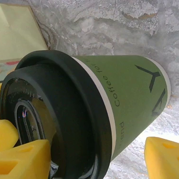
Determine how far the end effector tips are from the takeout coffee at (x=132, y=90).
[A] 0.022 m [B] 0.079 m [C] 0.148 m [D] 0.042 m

D

